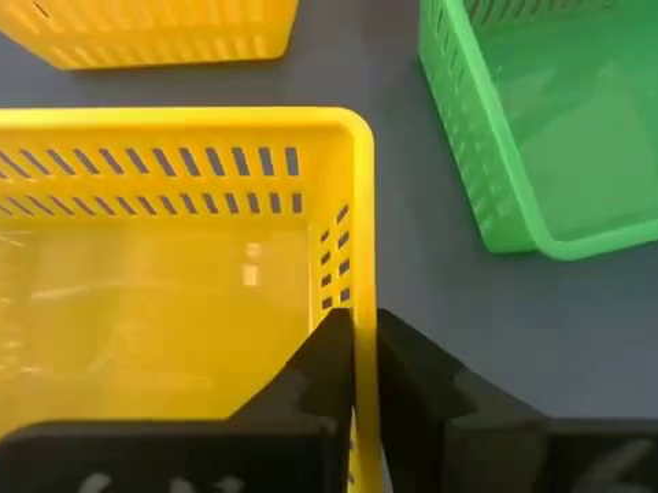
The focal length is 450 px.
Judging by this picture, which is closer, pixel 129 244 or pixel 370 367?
pixel 370 367

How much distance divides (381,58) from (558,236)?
3.86 inches

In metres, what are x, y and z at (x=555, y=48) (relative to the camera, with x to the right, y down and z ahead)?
(0.095, -0.083, 0.187)

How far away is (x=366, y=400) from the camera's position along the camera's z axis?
0.087 metres

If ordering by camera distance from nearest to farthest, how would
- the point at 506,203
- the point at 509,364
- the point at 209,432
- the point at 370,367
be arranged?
the point at 209,432 → the point at 370,367 → the point at 506,203 → the point at 509,364

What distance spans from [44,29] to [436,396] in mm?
165

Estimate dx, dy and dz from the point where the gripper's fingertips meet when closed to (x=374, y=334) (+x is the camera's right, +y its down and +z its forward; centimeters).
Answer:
(0.1, -0.2, -2.0)

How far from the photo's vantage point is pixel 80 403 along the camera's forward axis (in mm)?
145

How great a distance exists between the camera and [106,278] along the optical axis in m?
0.153

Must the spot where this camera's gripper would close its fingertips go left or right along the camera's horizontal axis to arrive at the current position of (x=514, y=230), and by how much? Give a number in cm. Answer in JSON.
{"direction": "right", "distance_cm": 4.5}

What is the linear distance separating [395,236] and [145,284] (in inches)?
3.57

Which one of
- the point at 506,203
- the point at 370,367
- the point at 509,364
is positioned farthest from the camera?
the point at 509,364

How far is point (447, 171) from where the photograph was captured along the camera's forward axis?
0.171 m

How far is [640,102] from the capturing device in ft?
0.605

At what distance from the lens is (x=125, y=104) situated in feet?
0.555

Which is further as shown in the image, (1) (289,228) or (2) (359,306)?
(1) (289,228)

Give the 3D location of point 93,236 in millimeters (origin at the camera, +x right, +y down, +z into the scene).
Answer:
(-84, -4, 156)

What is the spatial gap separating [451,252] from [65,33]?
0.506 feet

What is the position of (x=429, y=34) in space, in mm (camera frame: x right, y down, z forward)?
(34, -71, 150)

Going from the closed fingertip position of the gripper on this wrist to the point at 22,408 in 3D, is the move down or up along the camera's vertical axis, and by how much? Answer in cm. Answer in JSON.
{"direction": "down", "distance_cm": 3.4}

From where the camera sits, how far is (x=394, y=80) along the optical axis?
0.178 metres

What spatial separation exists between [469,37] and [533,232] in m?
0.055

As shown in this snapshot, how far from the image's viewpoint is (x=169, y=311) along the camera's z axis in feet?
0.499

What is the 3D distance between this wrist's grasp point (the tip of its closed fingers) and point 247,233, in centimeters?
6.6

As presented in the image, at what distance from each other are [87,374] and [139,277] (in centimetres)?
3.7

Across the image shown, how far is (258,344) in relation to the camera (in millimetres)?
152
